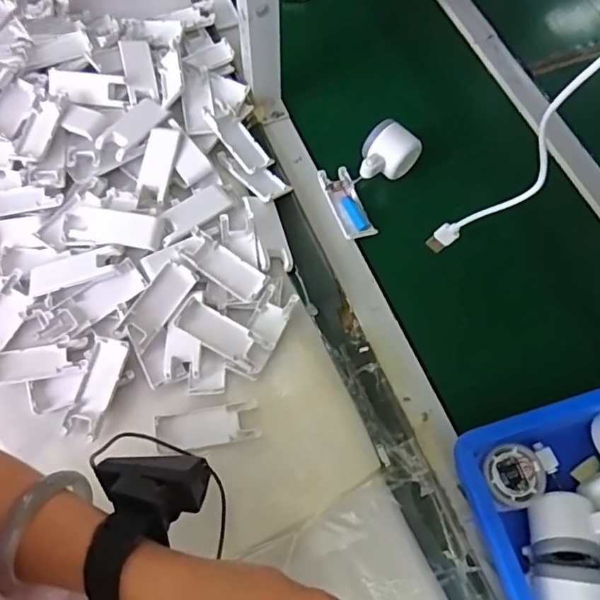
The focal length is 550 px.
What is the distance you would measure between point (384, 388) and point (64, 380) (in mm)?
339

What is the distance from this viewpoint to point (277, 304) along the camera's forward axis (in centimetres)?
61.0

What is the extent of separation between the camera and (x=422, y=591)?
20.09 inches

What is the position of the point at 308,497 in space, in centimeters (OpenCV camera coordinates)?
(0.9, 19.3, 54.2)

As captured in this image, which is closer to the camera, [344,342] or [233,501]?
[233,501]

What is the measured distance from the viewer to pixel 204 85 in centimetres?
71.5

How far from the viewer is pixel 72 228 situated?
61.7 cm

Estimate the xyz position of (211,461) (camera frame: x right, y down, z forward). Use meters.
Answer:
(-0.087, 0.159, 0.545)

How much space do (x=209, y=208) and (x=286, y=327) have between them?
168 millimetres

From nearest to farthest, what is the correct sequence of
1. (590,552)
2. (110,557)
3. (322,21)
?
(110,557) < (590,552) < (322,21)

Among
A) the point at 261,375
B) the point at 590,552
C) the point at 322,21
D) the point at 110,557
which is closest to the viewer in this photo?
the point at 110,557

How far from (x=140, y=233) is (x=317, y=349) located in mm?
234

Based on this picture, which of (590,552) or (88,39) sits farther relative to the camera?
(88,39)

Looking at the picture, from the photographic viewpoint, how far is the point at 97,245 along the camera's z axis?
611 millimetres

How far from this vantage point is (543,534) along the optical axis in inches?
19.23

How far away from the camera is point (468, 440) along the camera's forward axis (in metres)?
0.510

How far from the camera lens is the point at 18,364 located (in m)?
0.587

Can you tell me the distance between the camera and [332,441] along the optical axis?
0.564m

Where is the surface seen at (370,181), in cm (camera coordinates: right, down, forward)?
(9.2, -15.5, 72.3)

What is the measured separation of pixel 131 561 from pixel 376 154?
0.520 metres

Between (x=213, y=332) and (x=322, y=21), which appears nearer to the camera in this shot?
(x=213, y=332)

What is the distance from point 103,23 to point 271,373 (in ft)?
1.813

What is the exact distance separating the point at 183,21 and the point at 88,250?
0.376 m
